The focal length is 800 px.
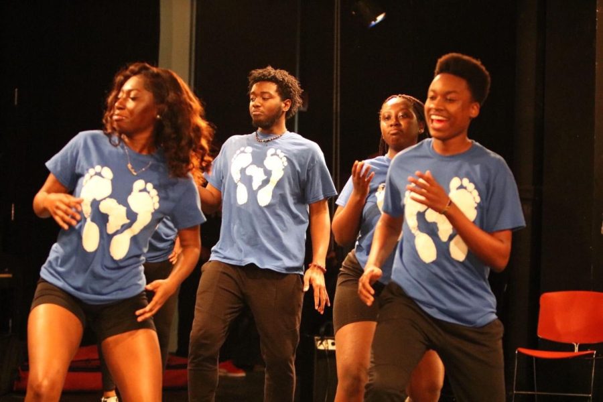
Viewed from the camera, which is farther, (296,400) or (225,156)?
(296,400)

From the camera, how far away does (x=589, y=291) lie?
5898 millimetres

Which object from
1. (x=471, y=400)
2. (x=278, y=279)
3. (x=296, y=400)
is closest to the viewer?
(x=471, y=400)

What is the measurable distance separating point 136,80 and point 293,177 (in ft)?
4.00

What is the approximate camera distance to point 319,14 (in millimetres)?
6652

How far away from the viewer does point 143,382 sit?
3.05 m

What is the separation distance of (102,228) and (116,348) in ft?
1.52

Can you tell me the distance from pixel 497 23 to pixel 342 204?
3236 millimetres

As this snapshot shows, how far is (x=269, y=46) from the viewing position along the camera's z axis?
6617mm

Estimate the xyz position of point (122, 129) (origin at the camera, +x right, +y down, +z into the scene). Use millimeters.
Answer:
(-726, -290, 3258)

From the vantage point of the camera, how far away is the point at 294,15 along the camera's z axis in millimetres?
6641

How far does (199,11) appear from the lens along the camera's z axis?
6895mm

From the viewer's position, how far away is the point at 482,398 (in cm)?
302

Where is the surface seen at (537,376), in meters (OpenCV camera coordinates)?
(1.86, 1.39, 6.32)

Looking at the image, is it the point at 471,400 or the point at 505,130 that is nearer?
the point at 471,400

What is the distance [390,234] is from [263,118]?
130 cm

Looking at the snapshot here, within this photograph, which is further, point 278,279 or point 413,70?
point 413,70

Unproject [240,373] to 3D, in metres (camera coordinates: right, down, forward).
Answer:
(-0.51, 1.46, 6.77)

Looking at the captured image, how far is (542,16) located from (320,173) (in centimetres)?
302

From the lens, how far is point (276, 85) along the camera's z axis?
4.49 meters

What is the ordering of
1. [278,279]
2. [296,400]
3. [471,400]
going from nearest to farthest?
[471,400]
[278,279]
[296,400]

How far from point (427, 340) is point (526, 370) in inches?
142

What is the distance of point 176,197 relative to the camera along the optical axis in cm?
331
